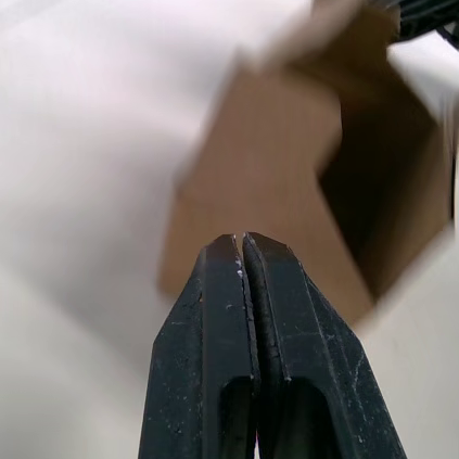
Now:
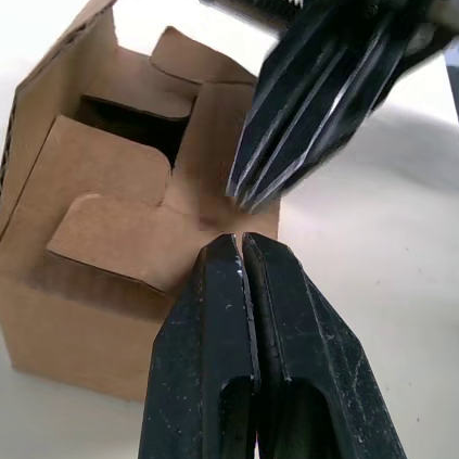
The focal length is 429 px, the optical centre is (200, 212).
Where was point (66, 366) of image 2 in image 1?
hidden
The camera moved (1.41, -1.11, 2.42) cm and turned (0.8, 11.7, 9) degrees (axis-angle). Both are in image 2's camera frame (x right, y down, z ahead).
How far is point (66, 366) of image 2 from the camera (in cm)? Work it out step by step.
Match in image 1: hidden, so can't triangulate
Estimated depth ≈ 11.2 cm
